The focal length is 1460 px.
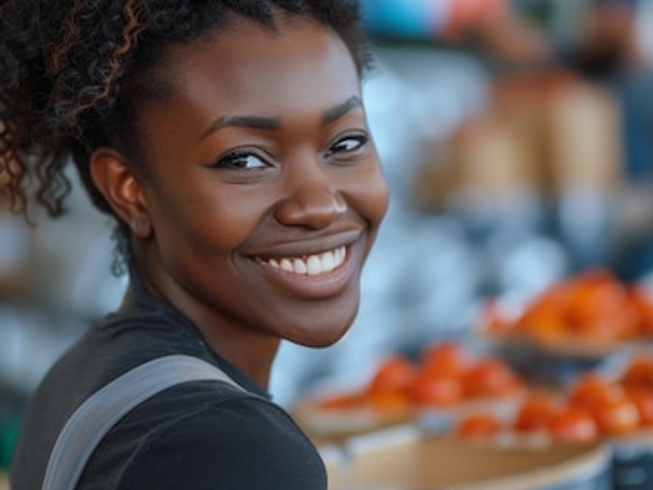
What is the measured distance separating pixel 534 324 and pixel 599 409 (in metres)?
1.04

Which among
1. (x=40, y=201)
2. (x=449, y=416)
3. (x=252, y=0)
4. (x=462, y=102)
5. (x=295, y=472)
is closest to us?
(x=295, y=472)

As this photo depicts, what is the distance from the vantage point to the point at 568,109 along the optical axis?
6444 millimetres

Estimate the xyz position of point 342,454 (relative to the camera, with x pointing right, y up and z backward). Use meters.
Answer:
(0.02, -0.30, -2.10)

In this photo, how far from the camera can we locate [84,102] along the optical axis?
1.39 metres

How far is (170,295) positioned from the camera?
4.77 ft

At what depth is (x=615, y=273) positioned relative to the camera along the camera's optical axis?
6070 millimetres

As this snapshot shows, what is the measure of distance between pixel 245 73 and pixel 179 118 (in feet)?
0.25

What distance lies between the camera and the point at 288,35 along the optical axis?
142 cm

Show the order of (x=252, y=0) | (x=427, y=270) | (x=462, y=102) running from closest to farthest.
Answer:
(x=252, y=0), (x=427, y=270), (x=462, y=102)

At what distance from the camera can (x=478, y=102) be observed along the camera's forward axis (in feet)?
23.4

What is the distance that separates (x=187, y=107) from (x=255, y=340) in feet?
0.83

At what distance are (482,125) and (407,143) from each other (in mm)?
405

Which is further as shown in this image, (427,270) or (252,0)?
(427,270)

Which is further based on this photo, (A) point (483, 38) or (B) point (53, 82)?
(A) point (483, 38)

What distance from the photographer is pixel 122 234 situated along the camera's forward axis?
160 cm

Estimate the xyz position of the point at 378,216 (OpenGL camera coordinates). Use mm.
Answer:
(53, 29, -1476)

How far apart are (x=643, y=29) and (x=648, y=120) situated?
0.72 m

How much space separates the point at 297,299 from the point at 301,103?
0.62 ft

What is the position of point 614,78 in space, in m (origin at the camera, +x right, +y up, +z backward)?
(1.29, 0.75, -6.53)

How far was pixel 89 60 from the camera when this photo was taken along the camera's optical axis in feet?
4.56

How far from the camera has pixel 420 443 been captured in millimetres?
2215

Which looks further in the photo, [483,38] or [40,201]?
[483,38]
